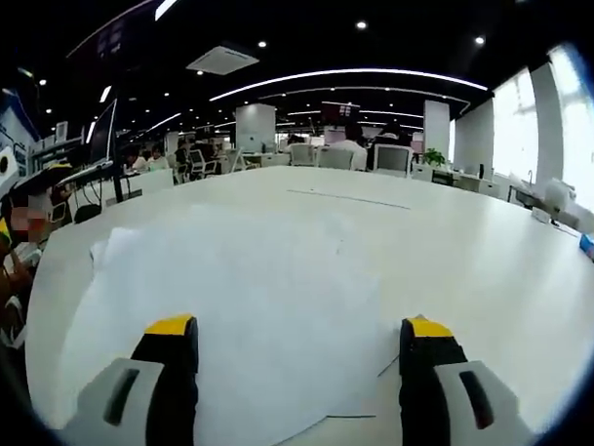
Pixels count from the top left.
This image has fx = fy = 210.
depth of the spot at (441, 138)
I need it in millimeters. Return JSON.
Answer: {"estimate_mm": 4166}
Is the spot at (200, 333) farther from the camera than the spot at (300, 249)? Return JSON.
Answer: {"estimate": false}
Where along the depth axis is the spot at (245, 223), counting from the camera? I need it in millimeters. Return JSON.
Answer: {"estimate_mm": 289}
Range to the spot at (373, 290)? I need it in millimeters. Return JSON.
Answer: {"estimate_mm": 149}
Estimate the distance between the camera and the spot at (393, 257). I need it in millimeters. Return JSON.
Answer: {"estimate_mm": 200}
What's the spatial distance between the spot at (393, 257) and the spot at (441, 138)? I need it in millimeters. Return JSON.
Answer: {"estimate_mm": 5944}
From the camera, how far is the spot at (347, 141)? I need it in millimeters. Return JSON.
Answer: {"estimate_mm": 2244}
Measure how far the spot at (200, 333) and the spot at (300, 249) are from each other. I need it in millimeters. Return JSON.
Answer: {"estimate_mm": 135}
